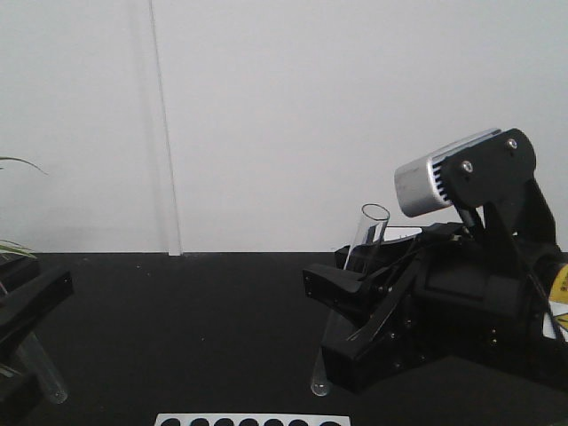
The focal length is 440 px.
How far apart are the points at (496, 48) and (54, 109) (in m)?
0.87
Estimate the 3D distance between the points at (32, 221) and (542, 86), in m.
1.10
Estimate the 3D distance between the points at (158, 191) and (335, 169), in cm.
38.2
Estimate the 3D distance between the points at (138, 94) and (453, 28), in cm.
61.4
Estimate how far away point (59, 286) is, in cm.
29.8
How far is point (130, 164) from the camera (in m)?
0.92
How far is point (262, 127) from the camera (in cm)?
88.7
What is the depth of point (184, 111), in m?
0.87
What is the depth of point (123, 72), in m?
0.85
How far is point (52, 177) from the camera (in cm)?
93.7
